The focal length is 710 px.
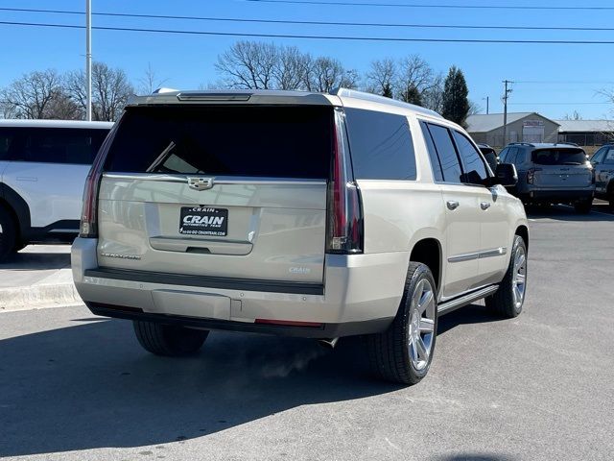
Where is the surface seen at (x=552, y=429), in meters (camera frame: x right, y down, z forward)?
(1.47, 1.19, 4.28)

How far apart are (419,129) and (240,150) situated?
1.61 metres

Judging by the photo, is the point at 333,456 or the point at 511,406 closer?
the point at 333,456

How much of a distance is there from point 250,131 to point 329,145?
547mm

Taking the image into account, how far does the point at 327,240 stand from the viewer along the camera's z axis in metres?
4.16

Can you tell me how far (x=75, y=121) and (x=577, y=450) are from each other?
840cm

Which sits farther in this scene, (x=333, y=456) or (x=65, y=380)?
(x=65, y=380)

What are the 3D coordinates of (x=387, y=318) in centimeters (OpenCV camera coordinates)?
(51, 56, 452)

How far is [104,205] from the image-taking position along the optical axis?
468cm

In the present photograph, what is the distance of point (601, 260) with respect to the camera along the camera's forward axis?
1184 cm

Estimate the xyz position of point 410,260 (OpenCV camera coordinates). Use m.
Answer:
(0.72, 0.21, 4.99)

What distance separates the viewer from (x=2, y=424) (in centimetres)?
421

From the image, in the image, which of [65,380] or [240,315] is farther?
[65,380]

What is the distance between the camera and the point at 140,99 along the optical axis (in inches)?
187

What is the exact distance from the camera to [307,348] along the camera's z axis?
20.2 ft

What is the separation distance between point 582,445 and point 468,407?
30.9 inches

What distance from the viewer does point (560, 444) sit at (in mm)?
4059

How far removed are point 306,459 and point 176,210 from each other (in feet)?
5.61

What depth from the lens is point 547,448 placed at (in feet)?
13.1

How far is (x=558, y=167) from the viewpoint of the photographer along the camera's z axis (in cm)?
1911

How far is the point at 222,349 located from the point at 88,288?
1.69m
